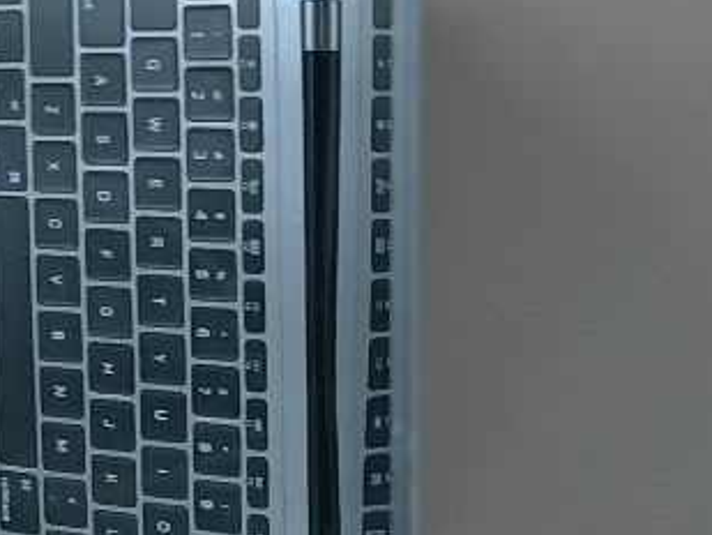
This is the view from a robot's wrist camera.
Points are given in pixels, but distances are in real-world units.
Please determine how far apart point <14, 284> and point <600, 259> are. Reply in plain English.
My estimate is 21.0 cm.

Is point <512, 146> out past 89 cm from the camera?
nope

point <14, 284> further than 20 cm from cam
yep

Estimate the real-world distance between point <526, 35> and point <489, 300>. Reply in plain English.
~9.9 cm

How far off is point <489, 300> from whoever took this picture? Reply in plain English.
It's roughly 40.2 cm from the lens.

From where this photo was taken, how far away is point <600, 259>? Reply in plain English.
It's 40.0 cm away.

